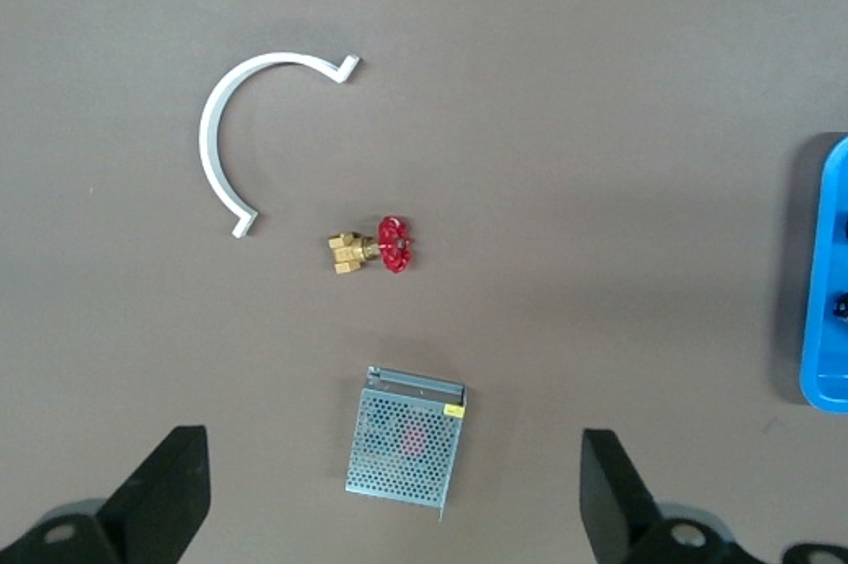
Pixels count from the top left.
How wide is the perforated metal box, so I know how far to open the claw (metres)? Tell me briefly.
Around 0.099 metres, I'd say.
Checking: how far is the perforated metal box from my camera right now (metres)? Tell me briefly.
0.602 metres from the camera.
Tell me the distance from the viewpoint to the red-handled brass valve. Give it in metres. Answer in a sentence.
The red-handled brass valve sits about 0.586 metres away.
